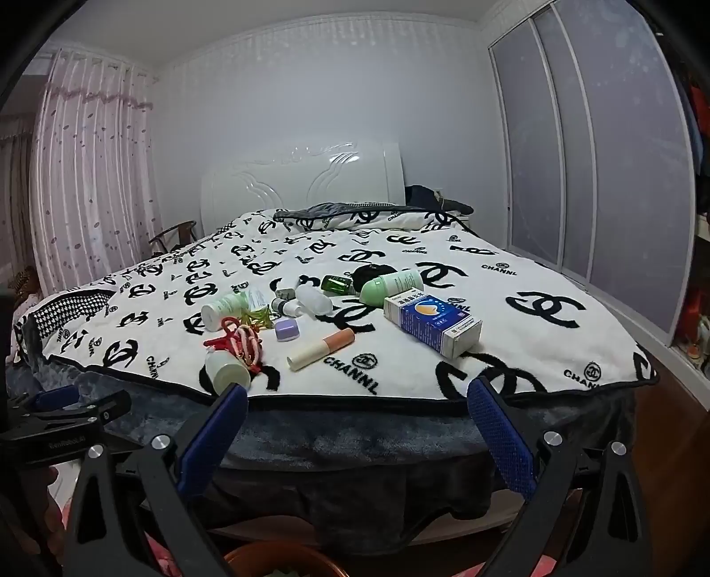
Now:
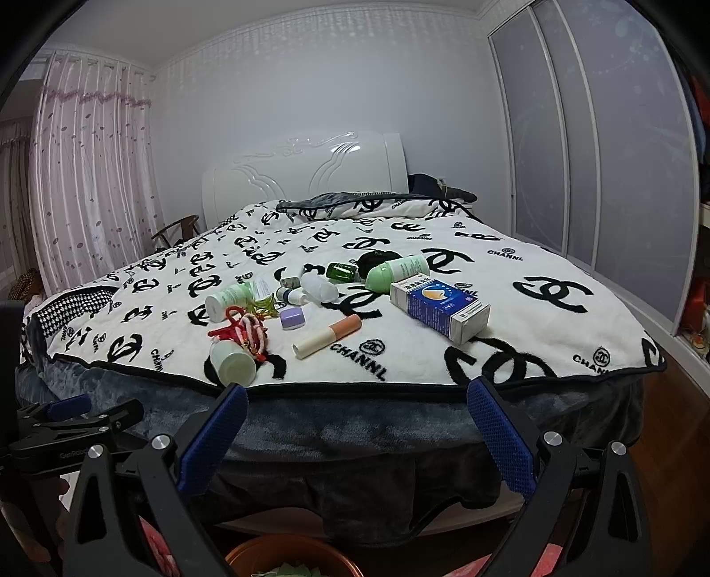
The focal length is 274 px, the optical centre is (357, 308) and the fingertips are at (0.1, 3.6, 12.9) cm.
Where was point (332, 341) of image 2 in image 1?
[326, 354]
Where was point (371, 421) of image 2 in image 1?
[362, 433]
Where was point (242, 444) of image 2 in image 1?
[235, 452]
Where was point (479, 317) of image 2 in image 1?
[470, 332]
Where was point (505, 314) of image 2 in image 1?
[497, 329]
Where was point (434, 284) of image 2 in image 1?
[427, 299]
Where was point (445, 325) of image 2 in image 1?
[437, 340]
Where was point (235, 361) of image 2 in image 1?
[230, 371]
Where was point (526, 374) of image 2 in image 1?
[516, 389]
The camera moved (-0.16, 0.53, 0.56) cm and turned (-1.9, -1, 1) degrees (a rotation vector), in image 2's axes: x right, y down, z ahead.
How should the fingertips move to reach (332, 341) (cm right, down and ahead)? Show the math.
In image 1: (326, 354)
Lens distortion: small
Without the rotation = (326, 354) rotated by (1.9, 1, -1) degrees = (332, 345)
Disparity in y = 345 - 341 = 4 px, too small to triangulate
Depth by eye ~ 29.6 cm
Right of the camera = (x - centre x) * depth / focal length = (332 - 357) * 29.6 / 274 = -2.7 cm
Down from the camera = (y - centre y) * depth / focal length = (341 - 308) * 29.6 / 274 = 3.6 cm
From the fingertips = (right, down, depth) - fingertips = (-2.7, 3.6, 29.6) - (0.1, 3.6, 12.9) = (-2.8, 0.0, 16.7) cm
Would closing now pinch that exact spot? no
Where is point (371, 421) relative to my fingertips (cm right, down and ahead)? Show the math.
In image 1: (362, 433)
Lens distortion: small
Without the rotation = (362, 433) rotated by (1.9, 1, -1) degrees = (369, 422)
Disparity in x = 369 - 371 = -2 px, too small to triangulate
Depth by eye ~ 21.6 cm
Right of the camera ~ 1.1 cm
Down from the camera ~ 9.5 cm
From the fingertips = (right, down, depth) - fingertips = (1.1, 9.5, 21.6) - (0.1, 3.6, 12.9) = (1.0, 5.9, 8.7) cm
Would closing now pinch that exact spot? no
